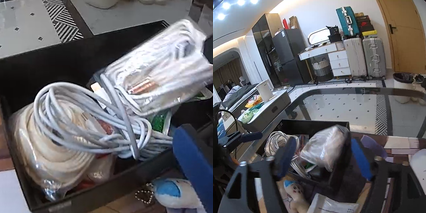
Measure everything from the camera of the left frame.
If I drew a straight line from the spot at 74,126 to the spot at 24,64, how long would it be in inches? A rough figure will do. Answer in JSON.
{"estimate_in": 3}
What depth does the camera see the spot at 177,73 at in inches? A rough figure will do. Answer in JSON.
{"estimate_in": 7}
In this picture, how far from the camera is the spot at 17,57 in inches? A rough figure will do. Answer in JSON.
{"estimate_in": 6}
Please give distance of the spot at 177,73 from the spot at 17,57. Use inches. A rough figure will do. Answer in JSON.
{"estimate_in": 5}
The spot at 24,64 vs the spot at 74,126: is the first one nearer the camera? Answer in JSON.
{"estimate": false}
